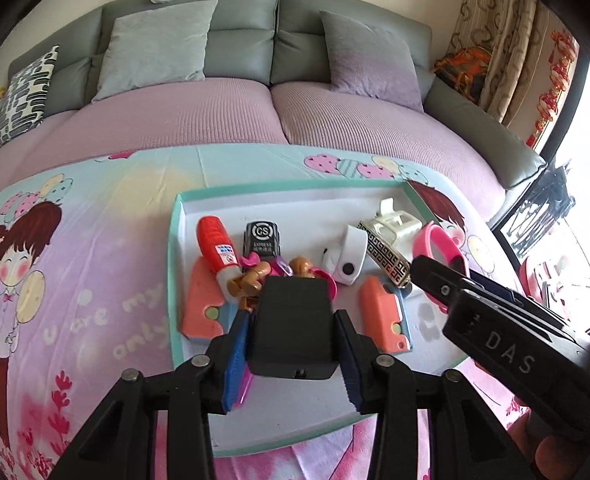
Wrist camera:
The camera sees point (463, 238) at a depth of 28.8 cm.
Comparing point (321, 189) and point (416, 169), the more distant object is point (416, 169).
The segment joining point (321, 189) and point (303, 187) has a length of 2.3 cm.
The picture puts point (451, 319) at a depth of 7.1 cm.
Point (303, 187) has a depth from the camera of 26.7 cm.
Measured from the camera, point (377, 228) is 24.4 cm away.
Measured point to point, point (416, 169) and point (377, 228) are 24.7 cm apart.
